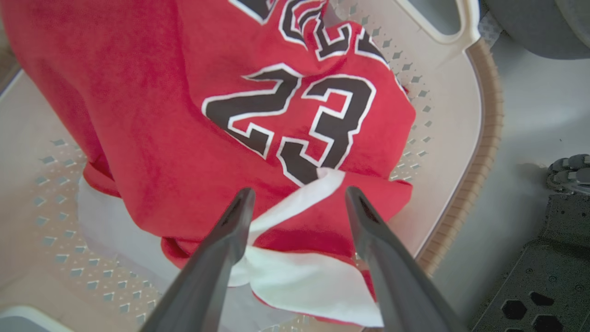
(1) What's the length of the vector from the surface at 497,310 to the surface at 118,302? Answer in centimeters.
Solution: 41.1
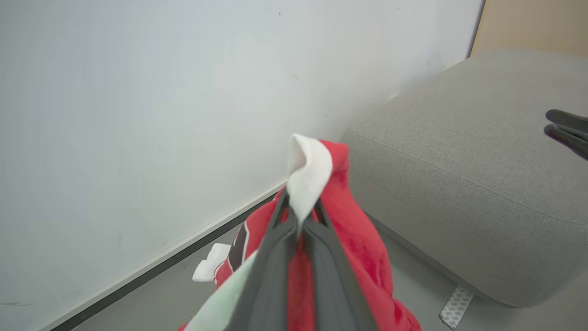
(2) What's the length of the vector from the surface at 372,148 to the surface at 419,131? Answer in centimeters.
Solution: 11.7
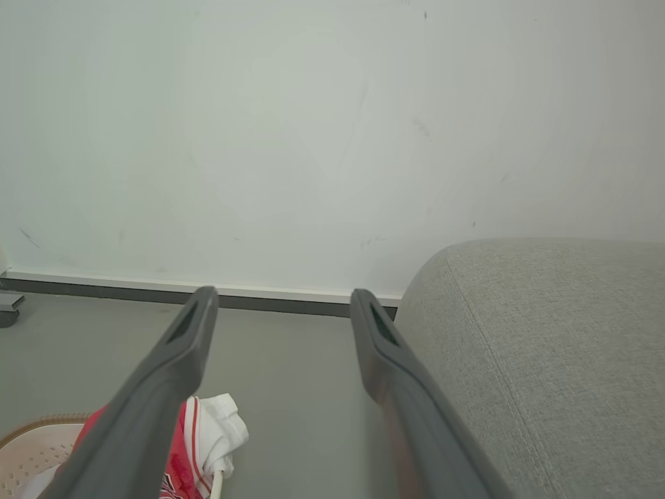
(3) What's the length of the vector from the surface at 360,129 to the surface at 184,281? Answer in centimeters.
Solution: 51.1
